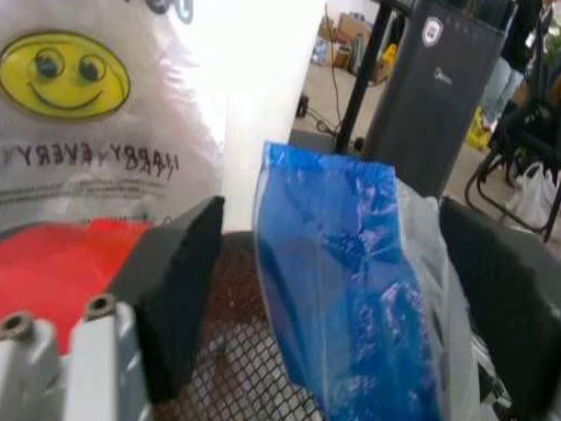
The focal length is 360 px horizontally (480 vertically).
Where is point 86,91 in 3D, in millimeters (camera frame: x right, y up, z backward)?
(-191, 88, -362)

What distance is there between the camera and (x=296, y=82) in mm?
757

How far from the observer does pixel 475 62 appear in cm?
73.8

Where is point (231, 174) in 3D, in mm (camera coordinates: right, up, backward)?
(-92, 51, -681)

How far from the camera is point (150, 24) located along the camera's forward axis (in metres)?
0.361

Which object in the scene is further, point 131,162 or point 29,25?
point 131,162

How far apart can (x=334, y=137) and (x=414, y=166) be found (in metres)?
0.943

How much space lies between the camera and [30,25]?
31.5cm

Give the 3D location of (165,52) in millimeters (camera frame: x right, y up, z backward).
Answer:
(-118, 122, -374)

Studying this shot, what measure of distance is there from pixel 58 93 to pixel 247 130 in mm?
364

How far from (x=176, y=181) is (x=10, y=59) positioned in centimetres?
16.9

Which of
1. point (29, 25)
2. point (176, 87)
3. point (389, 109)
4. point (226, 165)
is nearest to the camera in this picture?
point (29, 25)

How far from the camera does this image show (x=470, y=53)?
0.734 metres

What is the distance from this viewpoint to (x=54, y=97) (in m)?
0.344

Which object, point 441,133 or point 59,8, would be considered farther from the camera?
point 441,133

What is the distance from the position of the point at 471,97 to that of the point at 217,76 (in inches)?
24.04

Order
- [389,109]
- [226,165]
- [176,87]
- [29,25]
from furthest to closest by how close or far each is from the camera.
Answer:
[389,109]
[226,165]
[176,87]
[29,25]

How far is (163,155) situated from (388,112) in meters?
0.583

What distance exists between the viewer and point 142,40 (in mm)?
364

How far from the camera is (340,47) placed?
167.71 inches

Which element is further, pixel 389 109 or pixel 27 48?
pixel 389 109

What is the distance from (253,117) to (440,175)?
467mm

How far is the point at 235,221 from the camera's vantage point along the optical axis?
72.3 centimetres
